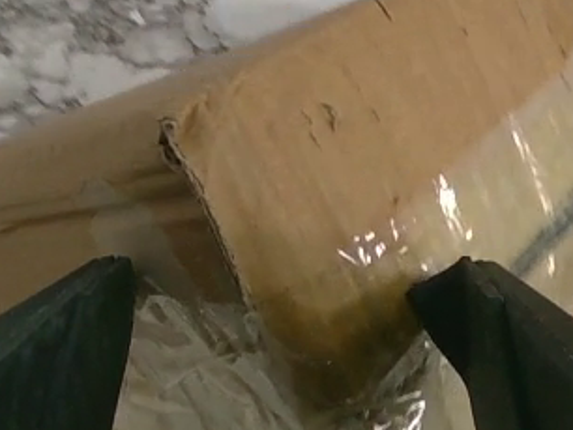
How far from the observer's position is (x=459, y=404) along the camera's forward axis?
16.2cm

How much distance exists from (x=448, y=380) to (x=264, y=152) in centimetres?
6.7

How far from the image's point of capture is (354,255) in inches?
5.52

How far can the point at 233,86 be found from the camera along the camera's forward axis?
12.6 centimetres

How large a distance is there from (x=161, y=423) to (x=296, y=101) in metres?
0.085

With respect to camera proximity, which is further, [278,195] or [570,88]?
[570,88]

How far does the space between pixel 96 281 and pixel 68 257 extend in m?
0.042

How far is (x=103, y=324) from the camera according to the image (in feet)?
0.429

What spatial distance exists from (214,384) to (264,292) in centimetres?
3.3

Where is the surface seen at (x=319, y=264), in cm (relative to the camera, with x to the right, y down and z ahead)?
(0.6, 0.9, 13.4)

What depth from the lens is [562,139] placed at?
201 millimetres

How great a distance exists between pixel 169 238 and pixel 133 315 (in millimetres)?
25

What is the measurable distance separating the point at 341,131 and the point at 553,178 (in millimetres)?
80

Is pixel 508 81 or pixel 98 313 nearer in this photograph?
pixel 98 313

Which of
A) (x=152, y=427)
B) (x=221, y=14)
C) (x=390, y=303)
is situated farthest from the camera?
(x=221, y=14)

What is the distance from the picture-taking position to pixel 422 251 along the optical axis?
0.503ft

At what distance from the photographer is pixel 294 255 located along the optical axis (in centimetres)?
13.0

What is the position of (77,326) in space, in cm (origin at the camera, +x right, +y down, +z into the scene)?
(-3.3, 1.7, 11.8)

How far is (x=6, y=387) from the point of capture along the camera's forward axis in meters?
0.093

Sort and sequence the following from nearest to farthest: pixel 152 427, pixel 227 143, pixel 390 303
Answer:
pixel 227 143
pixel 390 303
pixel 152 427

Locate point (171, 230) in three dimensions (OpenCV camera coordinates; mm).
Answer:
(-21, 3, 134)

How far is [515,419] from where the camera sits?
0.108m

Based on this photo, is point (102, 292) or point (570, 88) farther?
point (570, 88)
